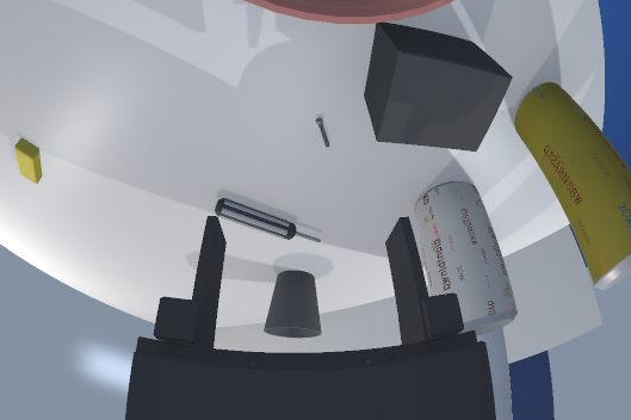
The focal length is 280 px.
Input: Give me the side offset to the box seen at [431, 88], measured from the fingertips. (in cm)
Output: right: 5.2
Input: Forward distance along the gripper's axis, fingertips to the can seen at [464, 255] in cm?
Output: 0.7
Input: What depth does the camera see the bolt at in cm?
Output: 17.9
